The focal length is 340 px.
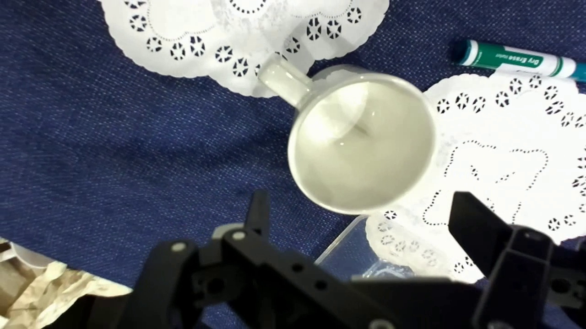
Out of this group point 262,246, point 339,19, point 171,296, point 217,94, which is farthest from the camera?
point 217,94

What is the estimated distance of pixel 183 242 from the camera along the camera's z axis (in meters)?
0.109

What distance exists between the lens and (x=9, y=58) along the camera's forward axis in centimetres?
25.4

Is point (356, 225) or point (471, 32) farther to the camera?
point (356, 225)

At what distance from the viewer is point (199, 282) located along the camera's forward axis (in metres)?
0.111

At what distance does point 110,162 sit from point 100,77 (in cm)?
7.4

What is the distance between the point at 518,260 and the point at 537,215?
1.050ft

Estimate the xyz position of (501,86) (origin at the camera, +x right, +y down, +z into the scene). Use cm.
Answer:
(17.5, -6.7, 28.5)

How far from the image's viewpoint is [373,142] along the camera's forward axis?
264mm

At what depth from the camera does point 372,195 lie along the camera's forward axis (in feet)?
0.786

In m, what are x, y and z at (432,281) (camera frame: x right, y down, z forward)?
(0.039, 0.033, 0.096)

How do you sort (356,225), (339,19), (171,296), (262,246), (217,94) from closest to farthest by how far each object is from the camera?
1. (171,296)
2. (262,246)
3. (339,19)
4. (217,94)
5. (356,225)

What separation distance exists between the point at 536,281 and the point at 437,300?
0.026m

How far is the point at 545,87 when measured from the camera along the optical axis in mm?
290

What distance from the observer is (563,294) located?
4.49 inches

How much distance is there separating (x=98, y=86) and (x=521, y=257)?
0.293 metres

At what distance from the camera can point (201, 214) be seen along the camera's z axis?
0.326m

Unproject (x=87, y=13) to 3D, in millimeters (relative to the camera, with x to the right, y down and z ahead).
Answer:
(-151, -110, 244)

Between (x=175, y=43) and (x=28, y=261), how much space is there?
45.2cm

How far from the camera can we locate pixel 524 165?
324mm

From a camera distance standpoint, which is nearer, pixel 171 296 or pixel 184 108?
pixel 171 296

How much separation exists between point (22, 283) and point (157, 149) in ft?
1.417

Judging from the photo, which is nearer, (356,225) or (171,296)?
(171,296)
